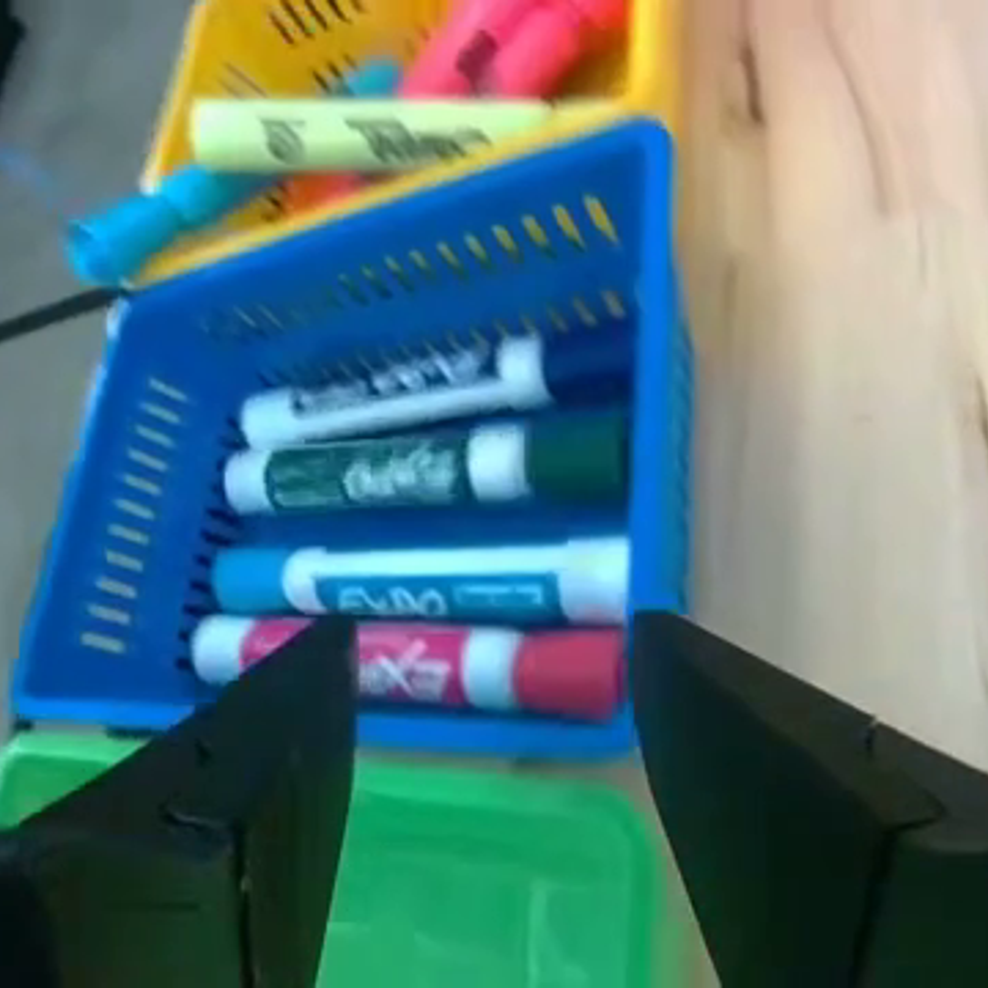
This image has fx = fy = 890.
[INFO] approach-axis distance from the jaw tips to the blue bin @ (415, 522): 11.5 cm
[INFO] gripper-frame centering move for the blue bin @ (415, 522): Left 1.2 cm, down 2.7 cm
